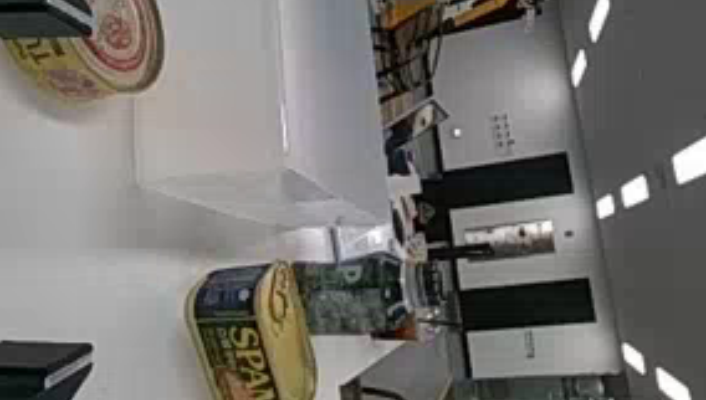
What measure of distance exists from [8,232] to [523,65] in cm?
695.1

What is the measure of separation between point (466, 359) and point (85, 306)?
6.83 metres

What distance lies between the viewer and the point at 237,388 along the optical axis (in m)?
0.33

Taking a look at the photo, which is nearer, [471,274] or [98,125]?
[98,125]

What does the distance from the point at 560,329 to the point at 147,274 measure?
697.8 cm

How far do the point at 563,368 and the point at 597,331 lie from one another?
608mm

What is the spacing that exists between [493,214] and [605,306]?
1.71 metres

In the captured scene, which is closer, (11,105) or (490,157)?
(11,105)

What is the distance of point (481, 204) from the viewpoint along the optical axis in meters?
6.59

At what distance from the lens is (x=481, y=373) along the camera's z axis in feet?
21.59

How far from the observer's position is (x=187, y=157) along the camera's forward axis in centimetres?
28.3

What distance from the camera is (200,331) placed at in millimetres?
321

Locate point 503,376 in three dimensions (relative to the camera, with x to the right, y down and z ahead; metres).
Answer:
(1.798, 2.117, 6.589)

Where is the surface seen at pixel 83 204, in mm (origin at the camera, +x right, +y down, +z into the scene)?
(-130, 2, 255)

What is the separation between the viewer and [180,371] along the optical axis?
31.5 centimetres

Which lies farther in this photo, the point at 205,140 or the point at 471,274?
the point at 471,274

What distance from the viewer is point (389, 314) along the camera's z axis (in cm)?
46.1

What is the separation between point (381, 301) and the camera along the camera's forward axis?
1.503 feet

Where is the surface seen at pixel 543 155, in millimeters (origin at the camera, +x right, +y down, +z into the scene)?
(2274, -543, 6544)

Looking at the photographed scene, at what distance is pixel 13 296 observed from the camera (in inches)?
8.42

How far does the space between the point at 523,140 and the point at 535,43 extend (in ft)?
3.92
